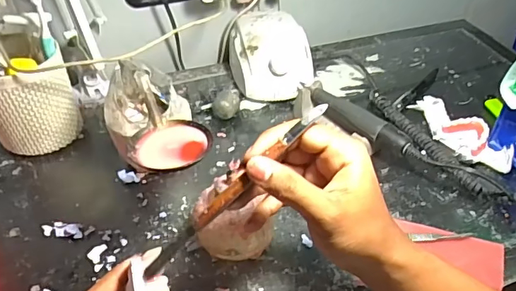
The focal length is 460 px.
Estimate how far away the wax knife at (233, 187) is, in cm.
32.3
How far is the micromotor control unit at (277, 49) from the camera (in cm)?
64.7
